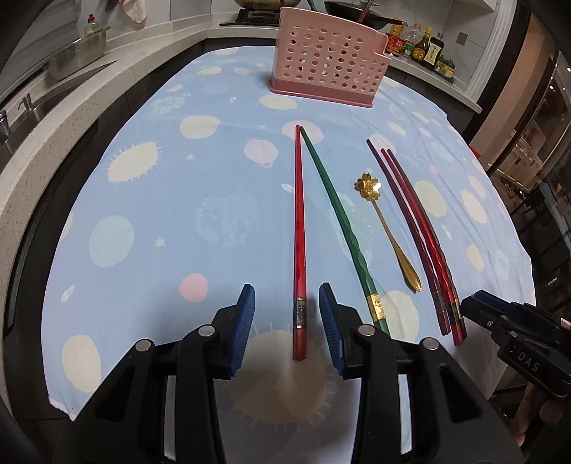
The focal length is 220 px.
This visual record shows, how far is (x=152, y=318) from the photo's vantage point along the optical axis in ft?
0.38

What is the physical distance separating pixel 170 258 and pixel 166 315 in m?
0.04

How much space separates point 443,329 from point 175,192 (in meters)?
0.25

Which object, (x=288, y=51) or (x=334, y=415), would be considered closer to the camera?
(x=334, y=415)

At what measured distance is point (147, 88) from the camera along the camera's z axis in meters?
0.31

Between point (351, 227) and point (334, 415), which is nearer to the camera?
point (334, 415)

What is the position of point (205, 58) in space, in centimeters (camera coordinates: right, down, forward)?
(-19.4, -41.7, 38.1)

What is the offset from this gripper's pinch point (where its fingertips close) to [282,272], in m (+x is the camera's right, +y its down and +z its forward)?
(-0.002, -0.007, 0.016)

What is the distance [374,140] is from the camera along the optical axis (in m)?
0.26

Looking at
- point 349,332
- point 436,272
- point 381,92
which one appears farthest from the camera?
point 381,92

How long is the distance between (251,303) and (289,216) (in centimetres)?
7.9

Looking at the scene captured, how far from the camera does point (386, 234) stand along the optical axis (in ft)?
0.58

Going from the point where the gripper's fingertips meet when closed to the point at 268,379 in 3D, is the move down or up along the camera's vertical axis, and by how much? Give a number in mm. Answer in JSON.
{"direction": "down", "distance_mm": 52}

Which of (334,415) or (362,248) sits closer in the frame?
(334,415)

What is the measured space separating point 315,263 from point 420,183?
18.2 centimetres

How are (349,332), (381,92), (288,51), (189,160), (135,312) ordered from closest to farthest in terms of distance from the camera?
(349,332)
(135,312)
(189,160)
(288,51)
(381,92)

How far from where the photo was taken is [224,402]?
96 millimetres

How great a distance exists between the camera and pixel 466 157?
0.33 meters

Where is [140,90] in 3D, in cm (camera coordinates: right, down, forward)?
(-28.1, -27.1, 28.7)

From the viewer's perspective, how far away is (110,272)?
123mm

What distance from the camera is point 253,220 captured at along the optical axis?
0.541 feet

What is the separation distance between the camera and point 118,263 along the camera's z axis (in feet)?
0.42

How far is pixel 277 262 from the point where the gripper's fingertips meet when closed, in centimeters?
2.4

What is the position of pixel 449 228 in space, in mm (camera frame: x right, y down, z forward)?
(185, -4, 199)

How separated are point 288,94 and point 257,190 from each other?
0.699 ft

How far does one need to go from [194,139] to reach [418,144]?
32.5cm

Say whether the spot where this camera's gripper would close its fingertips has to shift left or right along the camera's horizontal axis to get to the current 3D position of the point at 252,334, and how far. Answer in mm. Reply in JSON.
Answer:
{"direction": "left", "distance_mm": 20}
